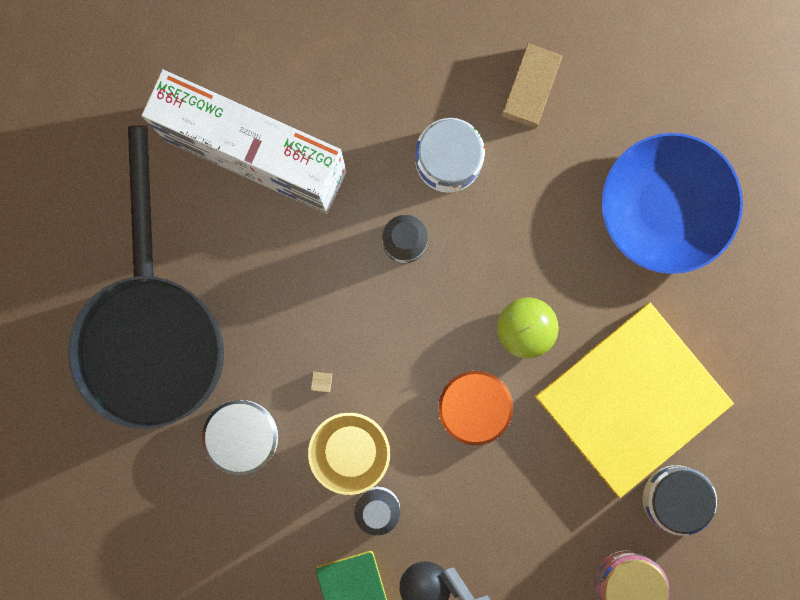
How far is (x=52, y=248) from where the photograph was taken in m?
2.940

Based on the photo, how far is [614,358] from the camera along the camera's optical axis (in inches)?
114.29

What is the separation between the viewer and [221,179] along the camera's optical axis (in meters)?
2.943

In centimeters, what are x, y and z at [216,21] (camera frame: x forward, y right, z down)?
(294.9, -21.2, -32.1)

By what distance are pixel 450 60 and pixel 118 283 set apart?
46.3 centimetres

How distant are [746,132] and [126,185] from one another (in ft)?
2.349

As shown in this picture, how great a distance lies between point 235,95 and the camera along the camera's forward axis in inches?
115.99

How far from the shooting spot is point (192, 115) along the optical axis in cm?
265.7

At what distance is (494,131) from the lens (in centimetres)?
294.5

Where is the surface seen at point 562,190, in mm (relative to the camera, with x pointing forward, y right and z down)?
(2943, 187, -126)

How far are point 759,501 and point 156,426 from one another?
2.277 feet

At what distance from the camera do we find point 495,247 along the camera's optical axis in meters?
2.940

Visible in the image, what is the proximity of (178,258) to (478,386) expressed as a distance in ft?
1.231

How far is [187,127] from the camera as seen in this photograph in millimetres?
2656
